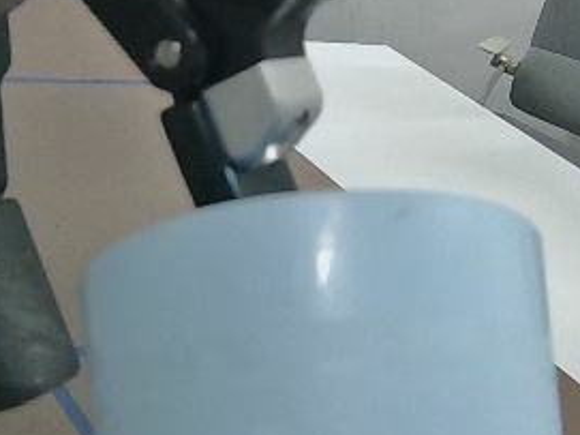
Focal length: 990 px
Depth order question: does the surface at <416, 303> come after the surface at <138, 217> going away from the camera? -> no
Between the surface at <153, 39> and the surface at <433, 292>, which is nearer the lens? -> the surface at <433, 292>
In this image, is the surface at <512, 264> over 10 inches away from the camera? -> no
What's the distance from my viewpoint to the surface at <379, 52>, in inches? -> 71 inches
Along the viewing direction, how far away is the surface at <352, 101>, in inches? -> 60 inches
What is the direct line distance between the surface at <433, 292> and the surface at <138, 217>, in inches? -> 28 inches
